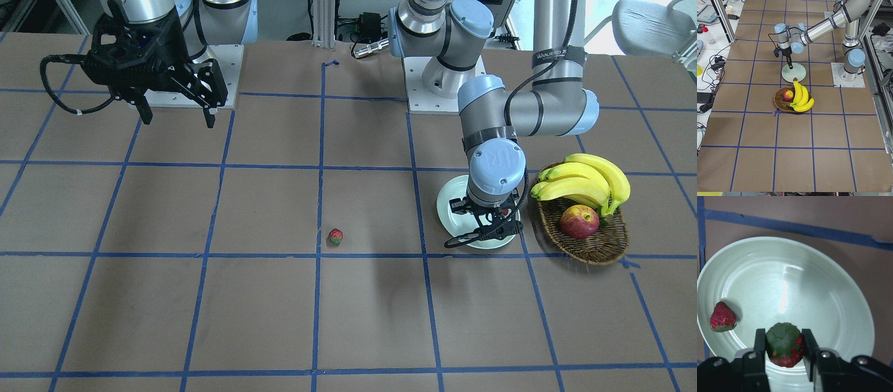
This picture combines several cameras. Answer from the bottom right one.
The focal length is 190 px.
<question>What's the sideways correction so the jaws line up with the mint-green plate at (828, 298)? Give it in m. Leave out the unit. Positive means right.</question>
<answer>0.045</answer>
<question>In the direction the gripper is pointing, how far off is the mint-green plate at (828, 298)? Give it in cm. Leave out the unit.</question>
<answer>3.6</answer>
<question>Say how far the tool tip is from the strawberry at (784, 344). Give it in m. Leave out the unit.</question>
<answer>0.031</answer>
